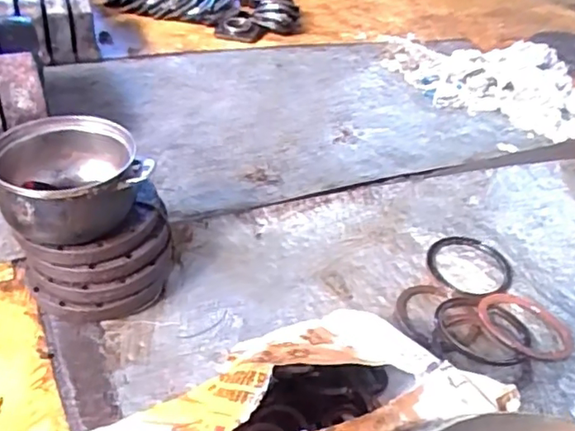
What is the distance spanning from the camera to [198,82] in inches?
74.05

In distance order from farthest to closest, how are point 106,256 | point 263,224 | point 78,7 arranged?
1. point 78,7
2. point 263,224
3. point 106,256

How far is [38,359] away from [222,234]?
0.406m

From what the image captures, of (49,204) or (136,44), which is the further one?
(136,44)

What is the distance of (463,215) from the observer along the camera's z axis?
4.169 ft

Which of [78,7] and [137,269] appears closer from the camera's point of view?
[137,269]

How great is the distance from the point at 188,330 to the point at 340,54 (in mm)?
1154

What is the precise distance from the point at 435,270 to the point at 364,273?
14.5cm

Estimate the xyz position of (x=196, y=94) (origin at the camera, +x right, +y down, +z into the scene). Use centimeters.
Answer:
(-28.1, -37.2, 179.8)

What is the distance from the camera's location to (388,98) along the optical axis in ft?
5.340

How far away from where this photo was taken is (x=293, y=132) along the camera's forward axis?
157.9 cm

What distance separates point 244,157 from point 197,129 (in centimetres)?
22.3

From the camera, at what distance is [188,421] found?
2.593 ft

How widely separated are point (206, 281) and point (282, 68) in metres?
0.993

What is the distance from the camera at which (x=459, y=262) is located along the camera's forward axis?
1.172 meters

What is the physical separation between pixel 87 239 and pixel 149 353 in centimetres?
21.4

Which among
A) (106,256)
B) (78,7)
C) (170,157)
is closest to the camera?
(106,256)

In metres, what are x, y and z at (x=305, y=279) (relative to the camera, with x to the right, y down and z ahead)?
(0.034, 0.123, 1.133)

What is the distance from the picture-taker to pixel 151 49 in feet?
7.086

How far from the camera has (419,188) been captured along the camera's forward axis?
4.255ft

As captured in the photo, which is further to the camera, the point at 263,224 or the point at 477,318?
the point at 263,224

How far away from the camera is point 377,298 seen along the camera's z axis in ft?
3.638

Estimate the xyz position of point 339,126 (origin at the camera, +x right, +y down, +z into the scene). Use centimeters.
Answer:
(14.3, -24.2, 159.0)
